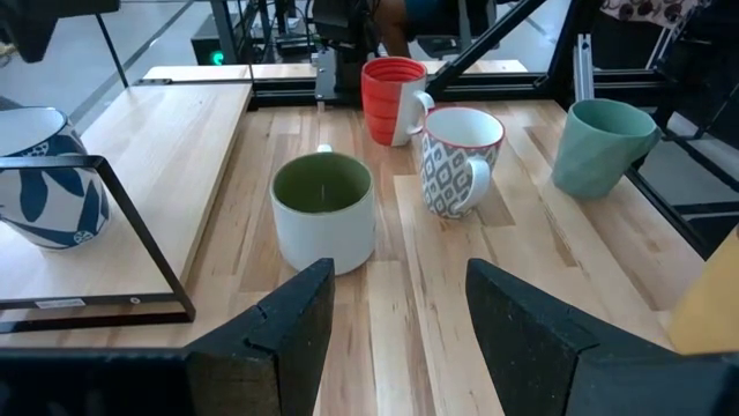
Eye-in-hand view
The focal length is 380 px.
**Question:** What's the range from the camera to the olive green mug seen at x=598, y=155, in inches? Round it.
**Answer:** Close to 16 in.

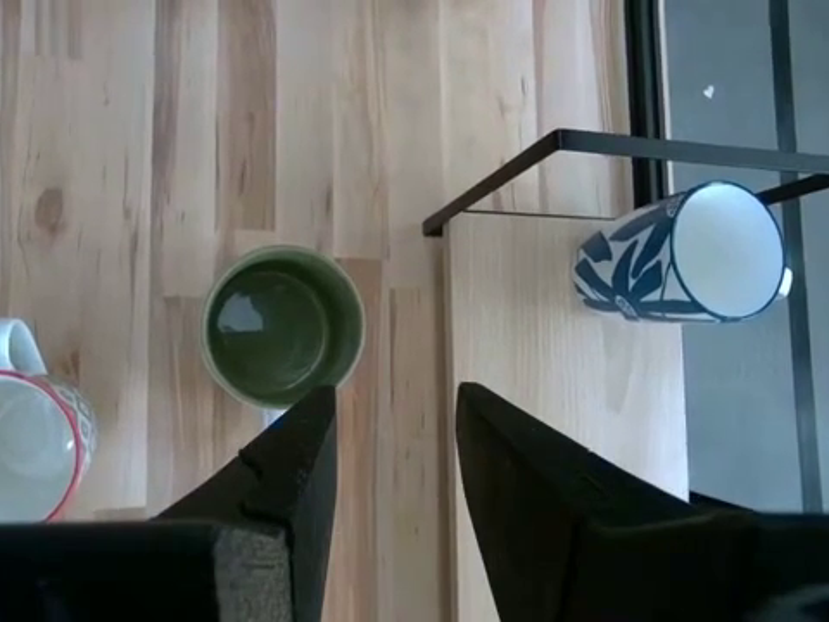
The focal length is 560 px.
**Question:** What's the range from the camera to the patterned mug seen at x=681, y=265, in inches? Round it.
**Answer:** Close to 12 in.

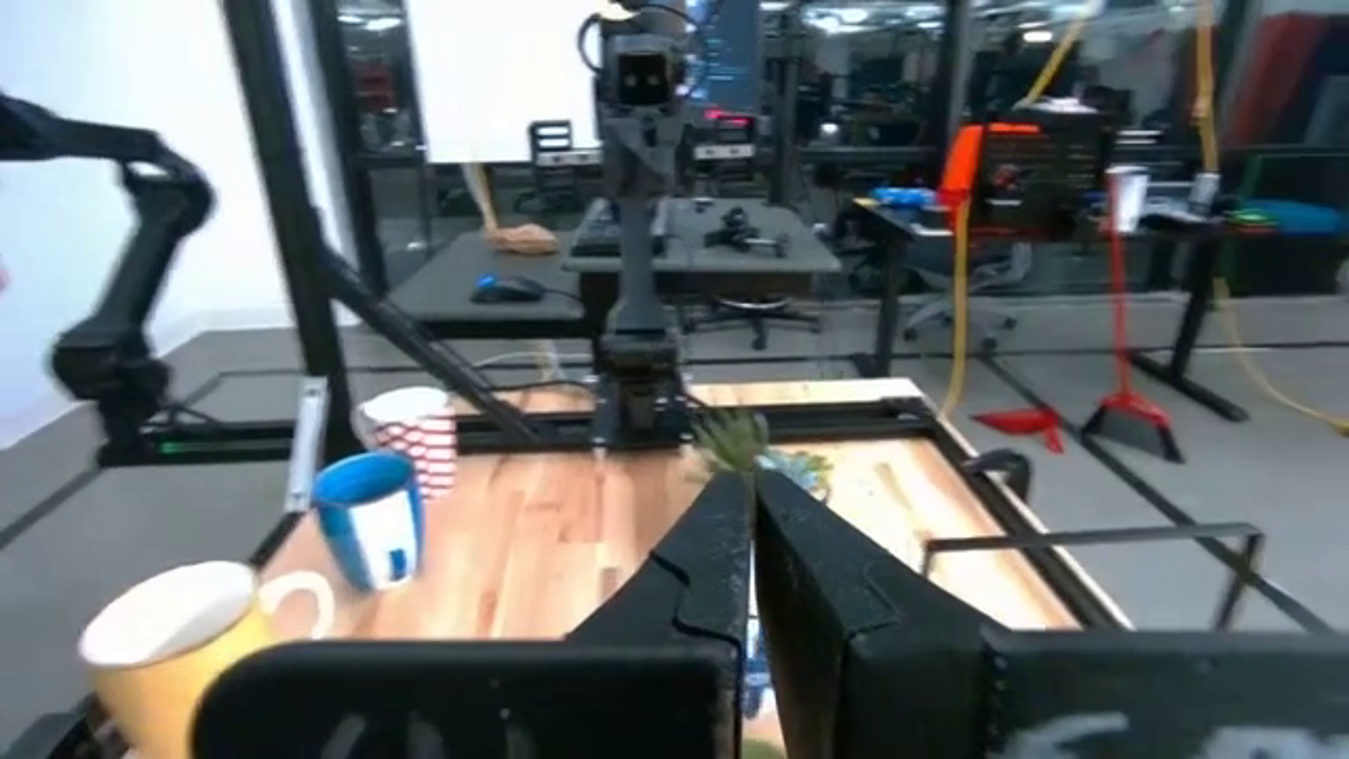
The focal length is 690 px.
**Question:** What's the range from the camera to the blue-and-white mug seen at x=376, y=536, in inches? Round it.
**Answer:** Close to 22 in.

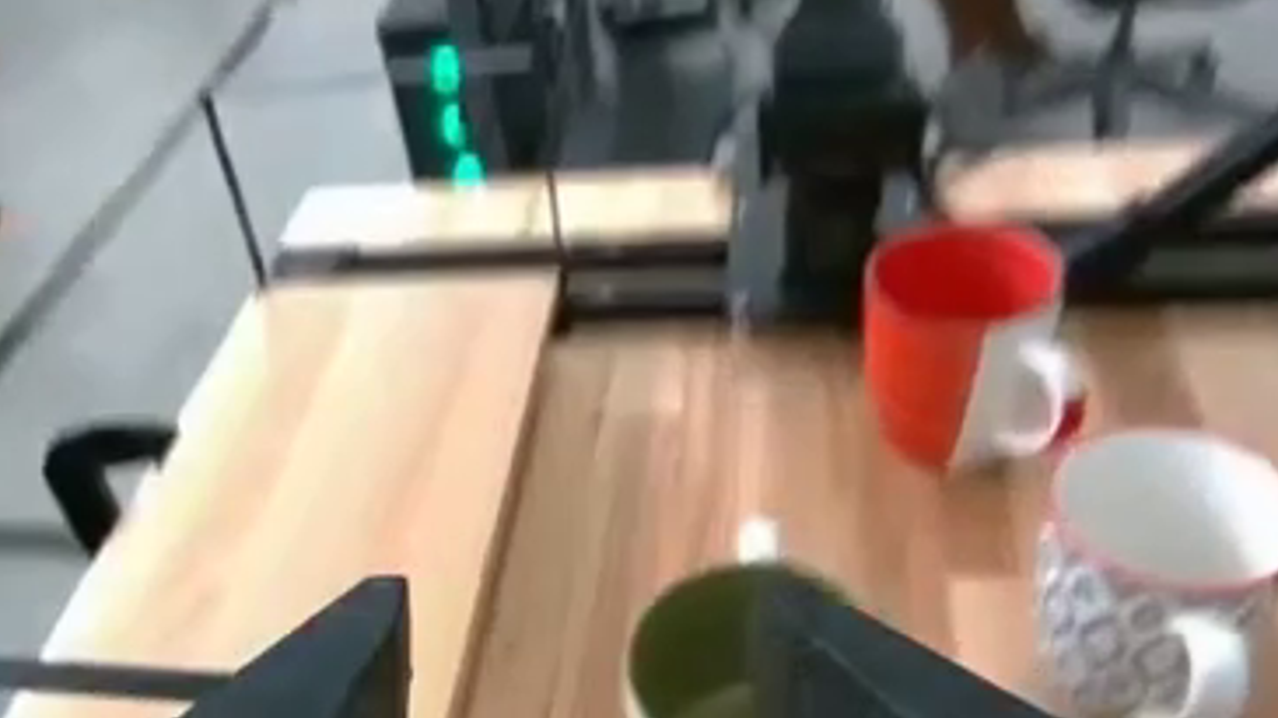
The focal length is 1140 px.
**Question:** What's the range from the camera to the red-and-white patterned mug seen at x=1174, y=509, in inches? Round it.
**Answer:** Close to 17 in.

